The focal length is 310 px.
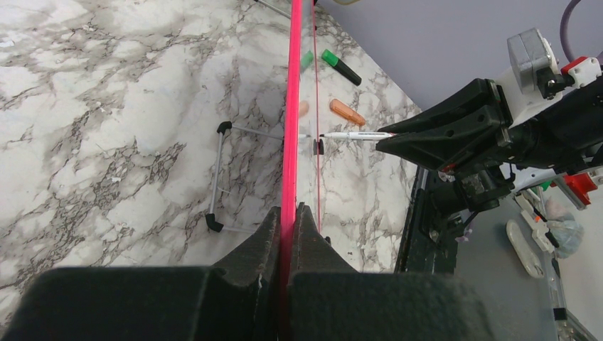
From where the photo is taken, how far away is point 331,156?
1.760 feet

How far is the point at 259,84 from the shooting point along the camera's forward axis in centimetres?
50.5

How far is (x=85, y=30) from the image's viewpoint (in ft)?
1.212

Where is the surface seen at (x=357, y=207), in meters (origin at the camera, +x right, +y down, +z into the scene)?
(0.089, 0.056, 0.522)

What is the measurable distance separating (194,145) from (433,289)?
392mm

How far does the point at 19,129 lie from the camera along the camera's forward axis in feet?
0.958

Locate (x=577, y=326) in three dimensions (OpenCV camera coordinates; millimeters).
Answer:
(720, 403, 805)

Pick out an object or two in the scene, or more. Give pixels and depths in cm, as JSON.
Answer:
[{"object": "orange cap", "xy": [346, 111], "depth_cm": 59.9}, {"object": "green-capped marker", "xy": [340, 65], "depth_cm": 65.4}]

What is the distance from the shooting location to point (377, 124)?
66.6 centimetres

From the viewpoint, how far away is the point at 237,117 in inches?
17.63

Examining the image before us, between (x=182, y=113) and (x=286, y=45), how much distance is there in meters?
0.289

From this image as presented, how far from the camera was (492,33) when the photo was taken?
0.674 metres

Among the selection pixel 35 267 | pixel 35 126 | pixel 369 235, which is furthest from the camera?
pixel 369 235

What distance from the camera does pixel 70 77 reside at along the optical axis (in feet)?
1.107

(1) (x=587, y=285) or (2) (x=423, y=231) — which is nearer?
(2) (x=423, y=231)

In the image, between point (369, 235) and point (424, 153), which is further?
point (369, 235)

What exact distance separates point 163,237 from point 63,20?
0.286 m

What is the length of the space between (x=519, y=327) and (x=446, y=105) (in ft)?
1.980
